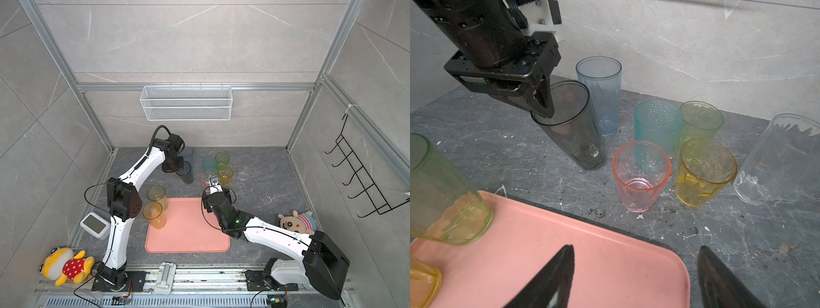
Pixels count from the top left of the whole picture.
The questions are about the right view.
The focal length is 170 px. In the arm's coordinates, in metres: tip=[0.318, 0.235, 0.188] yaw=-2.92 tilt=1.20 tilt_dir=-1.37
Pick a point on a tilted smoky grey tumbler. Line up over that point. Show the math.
Tilted smoky grey tumbler: pixel (576, 134)
Spot straight below the gripper: (627, 292)
Error right in the image ≈ -0.076 m
Error up in the image ≈ 0.155 m
Image right, in the arm's axes = (cos(yaw), sin(yaw)) = (cos(-2.92), sin(-2.92)) = (-0.976, -0.220)
Image up, in the arm's axes = (-sin(yaw), cos(yaw)) = (0.220, -0.976)
Move = error right · image right + error up · image up = -0.076 · (-0.976, -0.220) + 0.155 · (0.220, -0.976) = (0.108, -0.135) m
New position = tip + move = (0.318, 0.235) + (0.108, -0.135) = (0.426, 0.100) m
Length of the move = √(0.108² + (-0.135)²) = 0.173 m
Lined up to begin with (within 0.02 m)? 0.173 ≥ 0.02, so no
